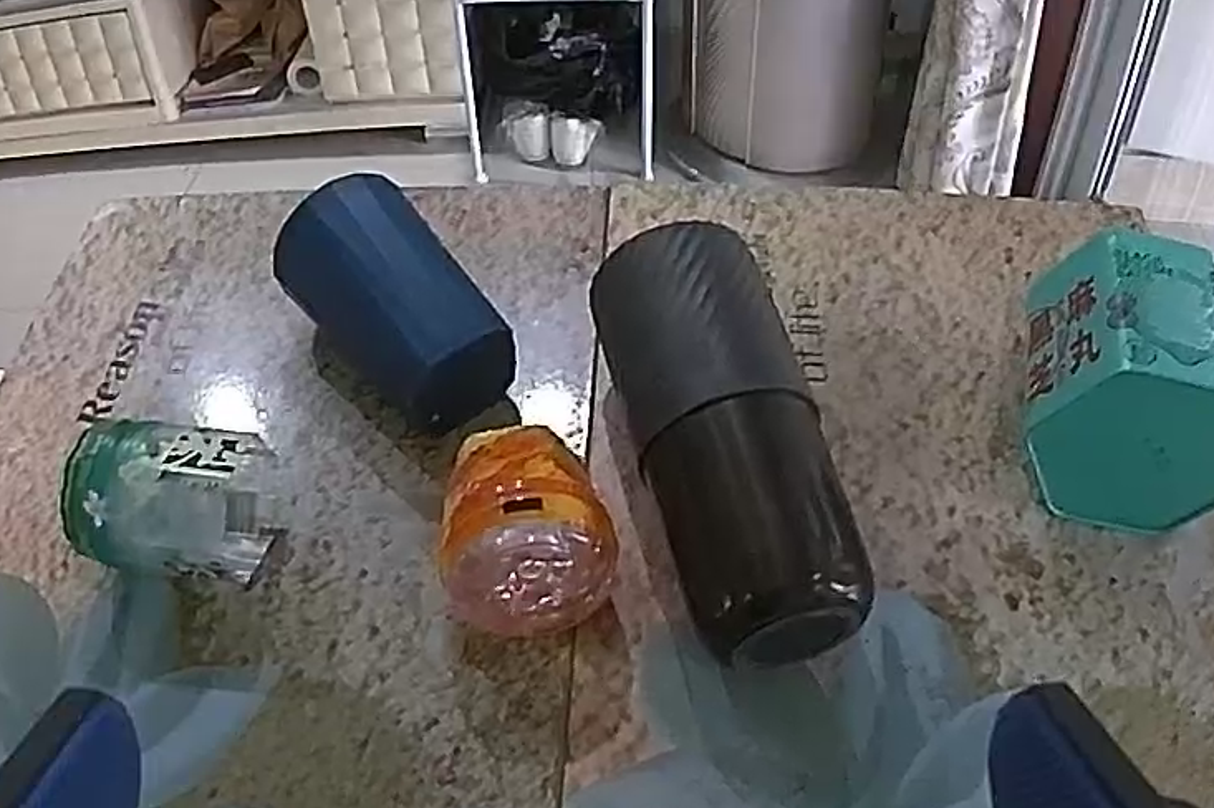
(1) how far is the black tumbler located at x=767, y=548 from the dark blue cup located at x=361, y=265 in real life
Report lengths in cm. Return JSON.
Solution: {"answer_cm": 22.0}
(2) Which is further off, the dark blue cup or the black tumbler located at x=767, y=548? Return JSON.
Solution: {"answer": "dark blue cup"}
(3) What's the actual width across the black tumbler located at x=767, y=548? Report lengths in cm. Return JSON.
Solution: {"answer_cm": 6.9}
